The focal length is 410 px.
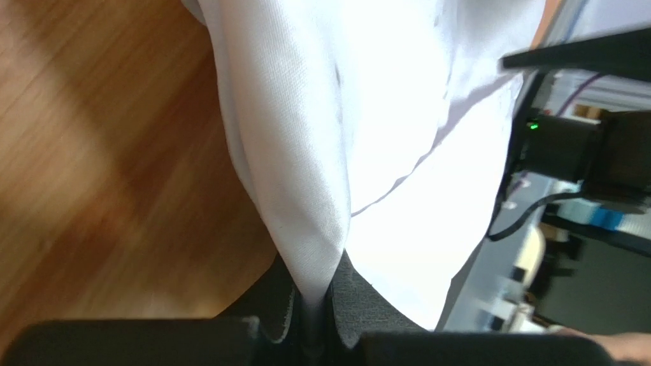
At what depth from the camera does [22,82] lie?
0.074 meters

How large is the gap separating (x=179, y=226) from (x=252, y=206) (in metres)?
0.028

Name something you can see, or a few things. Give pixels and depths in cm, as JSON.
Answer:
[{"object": "plain white button-up cloth shirt", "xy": [382, 101], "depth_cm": 16.7}]

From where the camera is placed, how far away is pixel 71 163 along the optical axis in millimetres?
85

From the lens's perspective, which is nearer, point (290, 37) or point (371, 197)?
point (290, 37)

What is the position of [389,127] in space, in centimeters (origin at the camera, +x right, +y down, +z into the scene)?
(2.7, -2.3, 17.4)

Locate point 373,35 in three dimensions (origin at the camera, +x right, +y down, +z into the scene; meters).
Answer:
(0.018, -0.054, 0.154)

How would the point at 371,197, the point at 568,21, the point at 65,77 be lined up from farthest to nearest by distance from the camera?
the point at 568,21
the point at 371,197
the point at 65,77

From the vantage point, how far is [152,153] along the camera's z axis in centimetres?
10.0

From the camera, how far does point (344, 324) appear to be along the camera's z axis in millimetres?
71

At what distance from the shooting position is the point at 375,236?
0.187 meters

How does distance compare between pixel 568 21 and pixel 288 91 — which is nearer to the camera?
pixel 288 91

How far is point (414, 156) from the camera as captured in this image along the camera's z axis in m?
0.193

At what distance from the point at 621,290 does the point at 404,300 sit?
3992 millimetres

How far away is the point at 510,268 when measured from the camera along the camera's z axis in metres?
0.775

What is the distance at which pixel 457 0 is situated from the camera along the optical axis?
187mm

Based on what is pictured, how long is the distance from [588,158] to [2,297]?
1.451 feet

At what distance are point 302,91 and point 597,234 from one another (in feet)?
14.449
